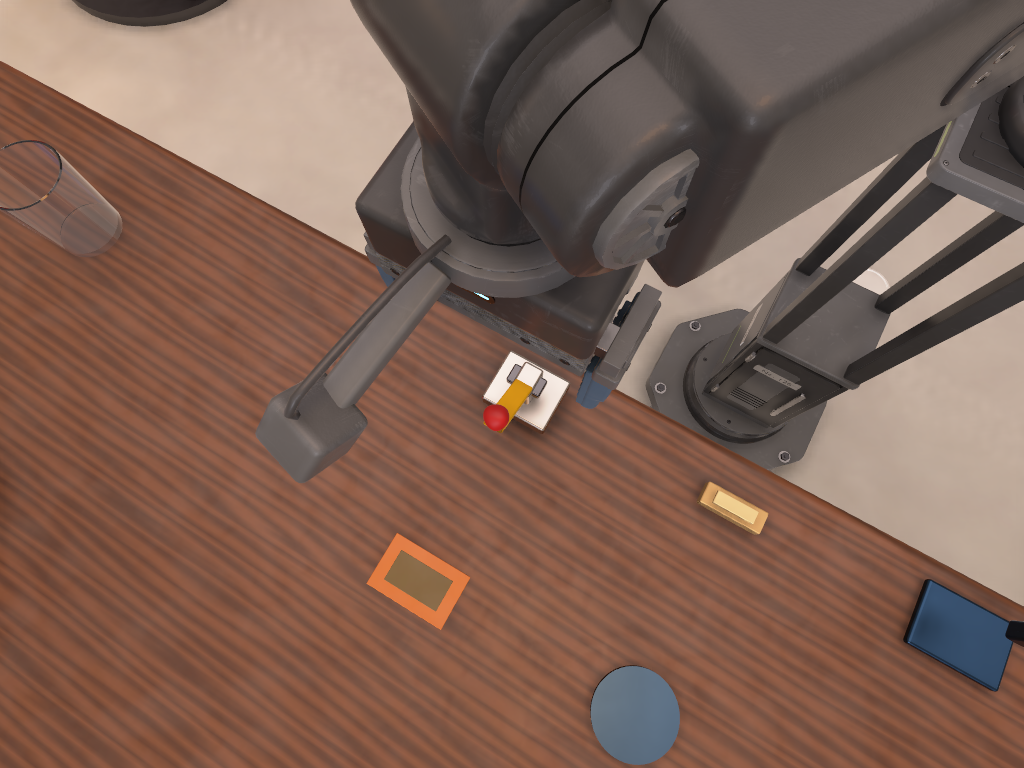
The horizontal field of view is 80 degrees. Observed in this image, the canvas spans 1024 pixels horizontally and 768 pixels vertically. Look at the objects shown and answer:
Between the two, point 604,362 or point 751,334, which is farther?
point 751,334

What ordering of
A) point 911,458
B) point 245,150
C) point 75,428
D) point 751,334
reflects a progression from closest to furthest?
point 75,428
point 751,334
point 911,458
point 245,150

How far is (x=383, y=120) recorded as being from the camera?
164.0cm

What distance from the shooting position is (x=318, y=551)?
566 millimetres

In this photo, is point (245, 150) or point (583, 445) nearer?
point (583, 445)

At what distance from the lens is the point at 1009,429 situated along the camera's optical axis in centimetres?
139.3

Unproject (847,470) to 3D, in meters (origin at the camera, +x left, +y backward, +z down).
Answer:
(-0.754, -1.370, 0.194)

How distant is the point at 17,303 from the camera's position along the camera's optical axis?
0.638 metres

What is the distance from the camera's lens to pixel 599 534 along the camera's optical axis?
0.568m

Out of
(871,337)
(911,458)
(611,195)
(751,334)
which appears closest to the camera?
(611,195)

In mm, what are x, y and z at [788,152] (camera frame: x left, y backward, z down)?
(-46, -101, -38)

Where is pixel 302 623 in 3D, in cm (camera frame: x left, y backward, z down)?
(18.9, -54.8, 21.6)

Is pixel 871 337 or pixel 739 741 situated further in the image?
pixel 871 337

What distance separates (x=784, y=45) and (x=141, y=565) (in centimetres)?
64.7

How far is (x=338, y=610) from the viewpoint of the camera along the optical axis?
1.809ft

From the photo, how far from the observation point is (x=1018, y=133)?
528 mm

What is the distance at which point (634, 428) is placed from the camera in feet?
1.955

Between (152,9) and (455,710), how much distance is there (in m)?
2.026

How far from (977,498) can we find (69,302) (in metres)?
1.690

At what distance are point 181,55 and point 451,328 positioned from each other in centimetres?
162.8

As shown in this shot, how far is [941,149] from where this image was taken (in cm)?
54.7

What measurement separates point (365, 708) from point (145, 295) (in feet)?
1.534

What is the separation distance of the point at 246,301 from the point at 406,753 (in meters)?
0.458
